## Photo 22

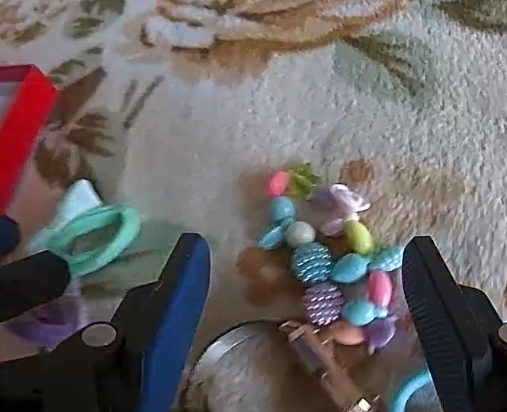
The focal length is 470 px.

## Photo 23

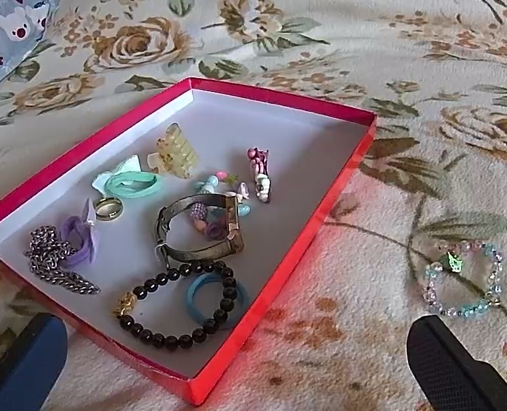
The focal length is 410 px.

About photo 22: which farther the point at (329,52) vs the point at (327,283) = point at (329,52)
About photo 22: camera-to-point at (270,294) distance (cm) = 15.8
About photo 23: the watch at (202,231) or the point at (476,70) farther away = point at (476,70)
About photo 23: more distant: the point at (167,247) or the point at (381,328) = point at (167,247)
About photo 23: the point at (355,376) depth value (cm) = 17.6
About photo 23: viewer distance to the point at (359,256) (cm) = 24.9
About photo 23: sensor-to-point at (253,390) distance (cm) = 17.9
